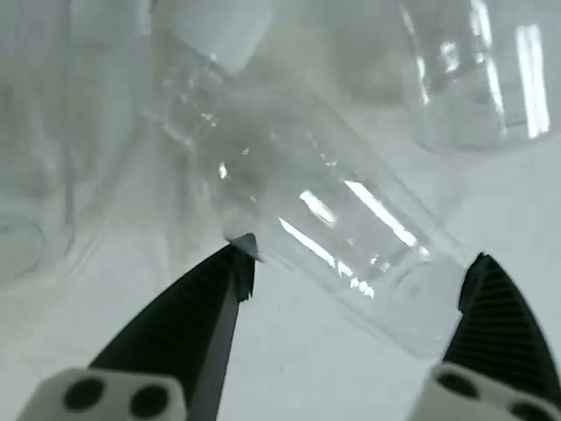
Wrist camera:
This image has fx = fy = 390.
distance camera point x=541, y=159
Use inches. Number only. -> 6.0
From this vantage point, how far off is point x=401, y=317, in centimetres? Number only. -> 19.3
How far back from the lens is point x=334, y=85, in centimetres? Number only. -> 13.6
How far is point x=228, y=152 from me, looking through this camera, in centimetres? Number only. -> 14.9
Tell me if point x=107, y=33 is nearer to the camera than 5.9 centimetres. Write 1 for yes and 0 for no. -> 0
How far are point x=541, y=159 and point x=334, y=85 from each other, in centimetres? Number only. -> 8.7
